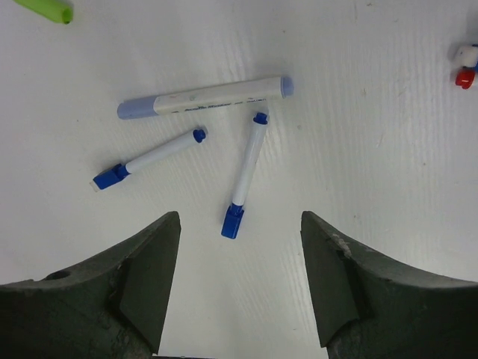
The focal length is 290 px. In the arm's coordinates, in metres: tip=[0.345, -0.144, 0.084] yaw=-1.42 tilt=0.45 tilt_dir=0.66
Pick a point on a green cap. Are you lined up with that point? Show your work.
Green cap: pixel (58, 11)
Where the gripper would land: (261, 162)
Error right in the image ≈ -0.127 m
Error up in the image ≈ 0.095 m
Image right, in the arm's axes = (cos(yaw), sin(yaw)) = (cos(-1.42), sin(-1.42)) = (0.150, -0.989)
Image up, in the arm's axes = (-sin(yaw), cos(yaw)) = (0.989, 0.150)
Move = error right × image right + error up × image up = -0.127 × (0.150, -0.989) + 0.095 × (0.989, 0.150) = (0.075, 0.140) m
New position = tip + move = (0.345, -0.144) + (0.075, 0.140) = (0.420, -0.004) m
Distance to move = √(0.075² + 0.140²) = 0.159 m
Lined up (within 0.02 m)? 0.159 ≥ 0.02, so no
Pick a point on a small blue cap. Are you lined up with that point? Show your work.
Small blue cap: pixel (234, 213)
Where the gripper would land: (261, 162)
Error right in the image ≈ -0.018 m
Error up in the image ≈ -0.042 m
Image right, in the arm's axes = (cos(yaw), sin(yaw)) = (cos(-1.42), sin(-1.42)) = (0.150, -0.989)
Image up, in the arm's axes = (-sin(yaw), cos(yaw)) = (0.989, 0.150)
Move = error right × image right + error up × image up = -0.018 × (0.150, -0.989) + (-0.042) × (0.989, 0.150) = (-0.044, 0.012) m
New position = tip + move = (0.345, -0.144) + (-0.044, 0.012) = (0.301, -0.132) m
Distance to move = √((-0.044)² + 0.012²) = 0.046 m
Lined up (within 0.02 m)? 0.046 ≥ 0.02, so no
